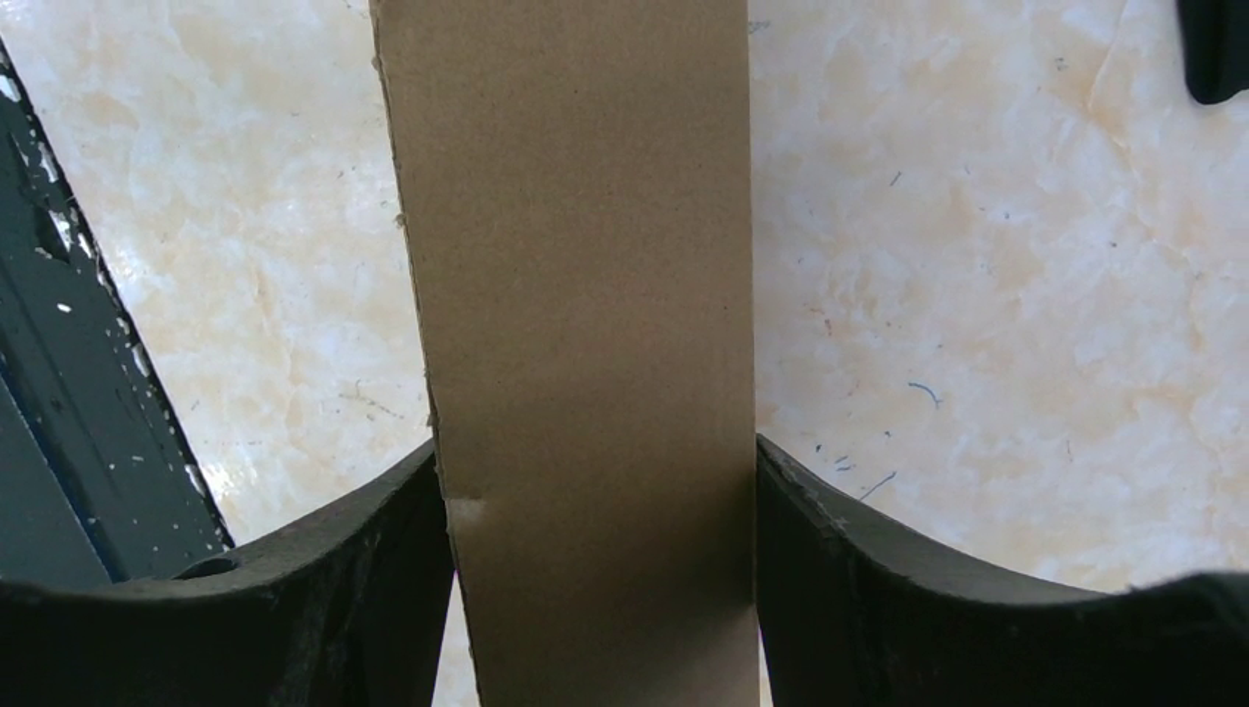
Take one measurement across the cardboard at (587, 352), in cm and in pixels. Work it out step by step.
Real size ≈ 5.4 cm
Endpoints: (426, 355), (752, 350)
Apparent size = sqrt((752 - 426)^2 + (355 - 350)^2) = 326 px
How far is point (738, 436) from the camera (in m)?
0.114
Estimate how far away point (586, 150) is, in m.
0.092
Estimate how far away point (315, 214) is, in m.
0.286
